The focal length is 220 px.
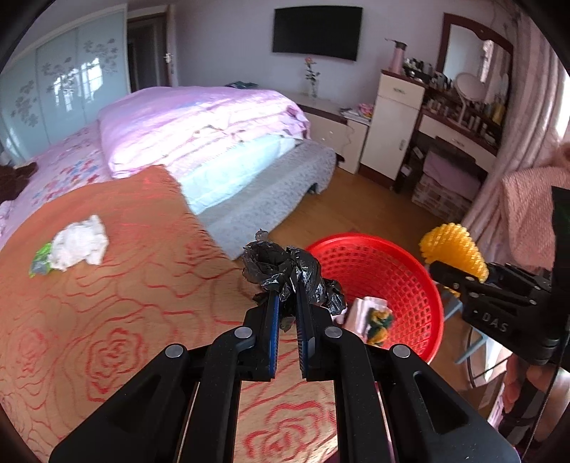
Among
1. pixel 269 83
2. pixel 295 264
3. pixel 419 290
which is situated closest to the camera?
pixel 295 264

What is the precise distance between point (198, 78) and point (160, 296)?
12.066 feet

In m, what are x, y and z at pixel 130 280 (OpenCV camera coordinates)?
(-0.145, 0.041, 0.167)

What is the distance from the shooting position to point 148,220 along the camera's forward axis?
224 mm

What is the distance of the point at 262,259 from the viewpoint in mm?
126

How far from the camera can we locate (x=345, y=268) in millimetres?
327

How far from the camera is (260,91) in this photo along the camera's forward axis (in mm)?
830

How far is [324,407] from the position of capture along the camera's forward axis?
114 millimetres

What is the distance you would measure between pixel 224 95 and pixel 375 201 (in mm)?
1042

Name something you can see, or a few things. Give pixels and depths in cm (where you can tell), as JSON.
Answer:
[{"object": "white crumpled tissue", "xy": [80, 245]}, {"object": "yellow foam net sleeve", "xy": [454, 248]}, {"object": "folded pink quilt", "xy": [200, 124], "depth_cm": 61.0}, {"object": "crumpled black plastic bag", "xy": [281, 265], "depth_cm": 11.9}, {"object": "red mesh basket", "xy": [403, 264]}, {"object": "orange rose-patterned bedspread", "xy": [107, 321], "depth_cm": 13.5}]

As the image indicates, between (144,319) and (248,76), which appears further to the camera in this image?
(248,76)

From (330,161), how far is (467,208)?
39.33 inches

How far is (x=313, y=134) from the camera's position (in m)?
1.53

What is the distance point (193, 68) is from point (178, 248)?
12.374ft

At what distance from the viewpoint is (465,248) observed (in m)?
0.14

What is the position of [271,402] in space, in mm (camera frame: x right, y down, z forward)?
(-9, 110, 116)

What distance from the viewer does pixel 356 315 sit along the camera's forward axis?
0.958ft
